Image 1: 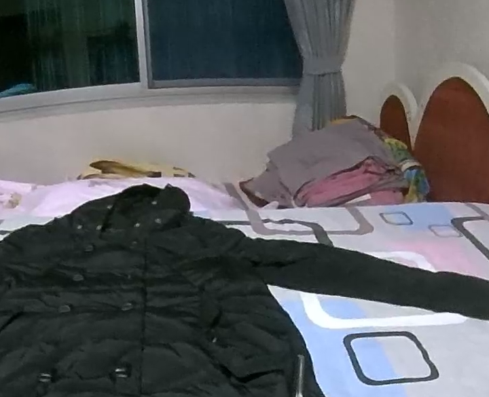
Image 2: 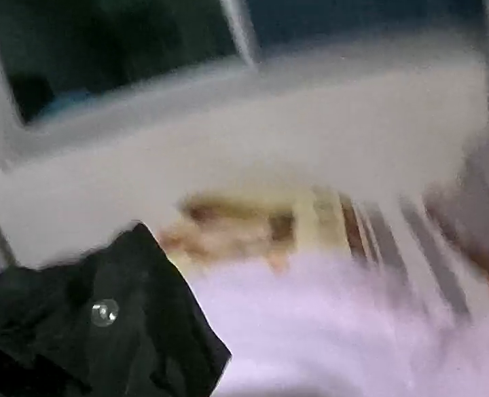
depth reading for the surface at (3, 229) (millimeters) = 1635
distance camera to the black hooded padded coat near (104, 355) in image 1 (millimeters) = 489
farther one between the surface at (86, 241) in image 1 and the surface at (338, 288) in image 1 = surface at (86, 241) in image 1
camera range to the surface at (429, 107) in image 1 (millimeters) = 1972
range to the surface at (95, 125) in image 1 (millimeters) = 2297
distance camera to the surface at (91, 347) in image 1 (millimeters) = 499
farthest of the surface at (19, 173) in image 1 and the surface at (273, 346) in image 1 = surface at (19, 173) in image 1
